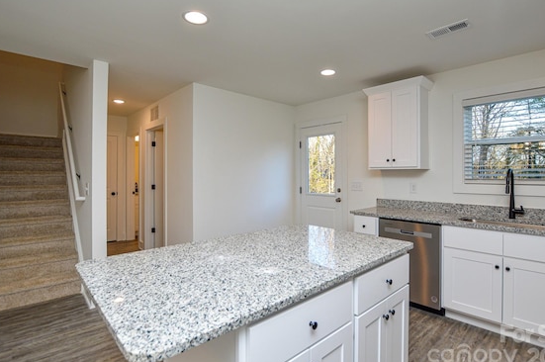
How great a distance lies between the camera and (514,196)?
2585mm

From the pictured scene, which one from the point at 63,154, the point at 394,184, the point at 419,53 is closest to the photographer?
the point at 419,53

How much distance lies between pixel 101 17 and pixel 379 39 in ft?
6.80

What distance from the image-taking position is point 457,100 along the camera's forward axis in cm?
291

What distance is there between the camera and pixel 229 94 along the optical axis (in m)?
3.83

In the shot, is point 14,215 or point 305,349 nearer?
point 305,349

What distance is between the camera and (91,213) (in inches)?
117

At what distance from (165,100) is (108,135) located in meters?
2.11

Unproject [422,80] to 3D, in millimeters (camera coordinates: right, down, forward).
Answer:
(1568, -1046, 2926)

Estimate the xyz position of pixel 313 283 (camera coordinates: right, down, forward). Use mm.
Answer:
(161, 399, 1145)

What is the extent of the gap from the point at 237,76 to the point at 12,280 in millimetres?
3121

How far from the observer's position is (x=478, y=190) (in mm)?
2804

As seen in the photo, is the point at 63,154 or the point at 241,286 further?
the point at 63,154

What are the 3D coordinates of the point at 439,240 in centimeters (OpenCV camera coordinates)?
(153, 54, 260)

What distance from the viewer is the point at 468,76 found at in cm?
285

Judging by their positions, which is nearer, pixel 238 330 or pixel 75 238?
pixel 238 330

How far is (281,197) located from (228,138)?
126 cm

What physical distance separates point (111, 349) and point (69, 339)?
16.4 inches

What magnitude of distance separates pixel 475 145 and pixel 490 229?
37.9 inches

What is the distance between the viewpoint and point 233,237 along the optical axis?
1.95m

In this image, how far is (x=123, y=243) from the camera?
5590mm

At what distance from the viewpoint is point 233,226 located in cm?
388

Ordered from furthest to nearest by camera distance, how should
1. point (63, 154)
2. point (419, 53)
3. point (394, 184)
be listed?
point (63, 154)
point (394, 184)
point (419, 53)
